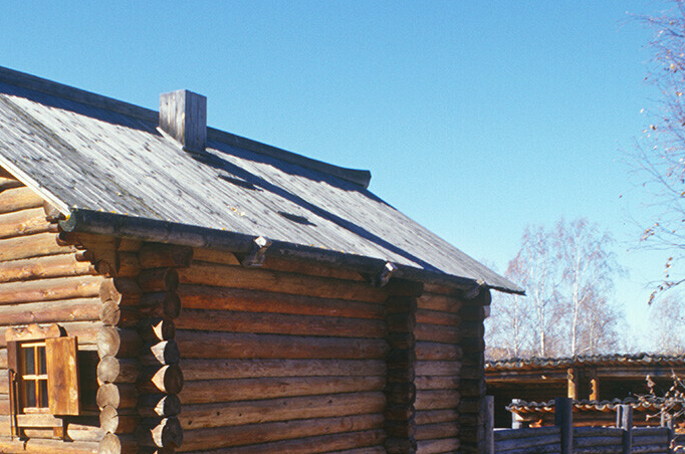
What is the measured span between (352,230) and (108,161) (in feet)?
12.8

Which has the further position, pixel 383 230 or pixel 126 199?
pixel 383 230

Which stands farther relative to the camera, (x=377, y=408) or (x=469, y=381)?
(x=469, y=381)

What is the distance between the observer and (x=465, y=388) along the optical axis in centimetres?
1376

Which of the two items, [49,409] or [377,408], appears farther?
[377,408]

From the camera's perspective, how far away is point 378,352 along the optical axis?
1174 centimetres

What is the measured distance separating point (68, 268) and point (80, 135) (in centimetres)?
220

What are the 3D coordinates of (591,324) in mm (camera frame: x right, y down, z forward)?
(12810, 5121, 46242)

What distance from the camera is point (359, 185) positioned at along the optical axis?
1753 cm

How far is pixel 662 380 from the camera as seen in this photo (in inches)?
848

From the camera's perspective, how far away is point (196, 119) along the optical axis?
42.0ft

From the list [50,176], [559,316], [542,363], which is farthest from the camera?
[559,316]

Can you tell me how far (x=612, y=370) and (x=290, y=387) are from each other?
554 inches

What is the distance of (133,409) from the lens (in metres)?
8.16

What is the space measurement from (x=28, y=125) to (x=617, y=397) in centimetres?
1879

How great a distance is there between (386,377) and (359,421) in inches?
34.7

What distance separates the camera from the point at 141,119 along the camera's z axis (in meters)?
12.9

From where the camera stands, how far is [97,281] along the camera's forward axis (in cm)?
851

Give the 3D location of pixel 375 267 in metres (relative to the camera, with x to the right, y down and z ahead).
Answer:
(0.40, 0.51, 10.88)

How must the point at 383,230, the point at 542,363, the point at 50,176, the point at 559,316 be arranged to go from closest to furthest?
the point at 50,176 → the point at 383,230 → the point at 542,363 → the point at 559,316

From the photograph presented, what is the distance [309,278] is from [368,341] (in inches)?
61.0

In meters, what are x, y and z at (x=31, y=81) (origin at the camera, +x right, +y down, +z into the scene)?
(-4.11, -1.93, 11.23)

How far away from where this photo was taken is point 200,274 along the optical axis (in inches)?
350
